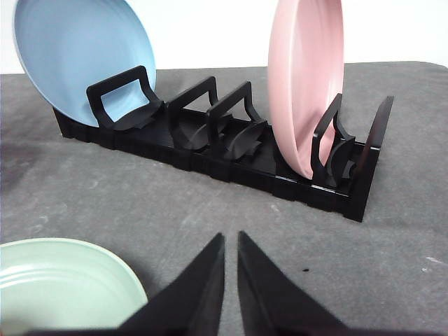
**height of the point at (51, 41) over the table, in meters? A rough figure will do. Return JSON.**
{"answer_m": 0.12}

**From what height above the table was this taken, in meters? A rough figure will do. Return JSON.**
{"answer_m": 0.21}

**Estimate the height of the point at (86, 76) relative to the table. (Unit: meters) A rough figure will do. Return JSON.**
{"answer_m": 0.07}

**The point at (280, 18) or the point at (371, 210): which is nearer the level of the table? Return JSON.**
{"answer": "point at (371, 210)"}

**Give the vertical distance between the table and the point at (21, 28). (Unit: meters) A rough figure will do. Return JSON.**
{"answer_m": 0.15}

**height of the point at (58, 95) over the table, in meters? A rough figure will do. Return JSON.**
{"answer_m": 0.07}

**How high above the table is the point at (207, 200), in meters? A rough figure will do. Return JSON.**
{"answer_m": 0.00}

